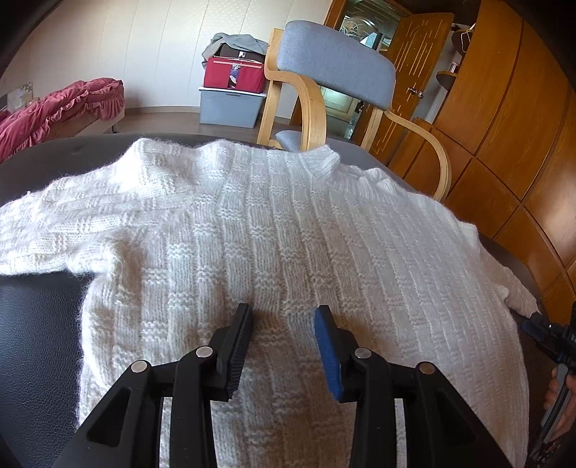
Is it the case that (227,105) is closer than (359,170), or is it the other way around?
(359,170)

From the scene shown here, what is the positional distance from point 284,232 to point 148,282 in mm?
99

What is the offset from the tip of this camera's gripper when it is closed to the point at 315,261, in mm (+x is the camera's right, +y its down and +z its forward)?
(22, -28, 22)

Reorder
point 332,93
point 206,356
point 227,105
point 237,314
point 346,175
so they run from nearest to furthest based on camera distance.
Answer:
point 206,356
point 237,314
point 346,175
point 227,105
point 332,93

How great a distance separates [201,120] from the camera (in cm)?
161.4

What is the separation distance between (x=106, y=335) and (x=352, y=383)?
11.4 centimetres

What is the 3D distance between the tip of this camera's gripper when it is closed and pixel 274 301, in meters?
0.009

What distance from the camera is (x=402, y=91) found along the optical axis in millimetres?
1442

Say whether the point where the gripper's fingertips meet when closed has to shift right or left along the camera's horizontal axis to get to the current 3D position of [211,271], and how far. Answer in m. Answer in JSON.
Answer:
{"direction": "left", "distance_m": 0.042}

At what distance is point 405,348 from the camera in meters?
0.12

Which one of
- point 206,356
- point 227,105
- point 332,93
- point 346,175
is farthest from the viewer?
point 332,93

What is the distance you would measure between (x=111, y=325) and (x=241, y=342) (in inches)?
2.77

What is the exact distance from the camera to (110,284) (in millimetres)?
93

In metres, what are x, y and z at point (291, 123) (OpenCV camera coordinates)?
(0.084, -1.396, 2.134)

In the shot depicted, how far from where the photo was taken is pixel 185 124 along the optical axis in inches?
61.42

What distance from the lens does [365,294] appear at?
0.474 ft

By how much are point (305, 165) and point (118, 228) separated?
0.20 m

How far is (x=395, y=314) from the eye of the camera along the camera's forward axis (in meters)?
0.14

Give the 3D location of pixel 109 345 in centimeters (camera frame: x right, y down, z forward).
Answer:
(-8.7, 4.7, 7.7)

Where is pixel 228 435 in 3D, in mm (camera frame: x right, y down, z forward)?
(-25, 83, 72)

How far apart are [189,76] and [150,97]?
0.47 m

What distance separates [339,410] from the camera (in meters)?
0.09

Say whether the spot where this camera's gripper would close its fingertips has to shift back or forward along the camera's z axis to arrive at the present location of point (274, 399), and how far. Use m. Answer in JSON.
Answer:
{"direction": "back", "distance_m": 0.042}

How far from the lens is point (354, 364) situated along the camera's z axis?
69mm

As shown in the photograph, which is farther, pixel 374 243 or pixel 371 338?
pixel 374 243

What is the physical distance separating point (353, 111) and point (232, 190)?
3368mm

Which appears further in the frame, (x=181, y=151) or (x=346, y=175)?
(x=346, y=175)
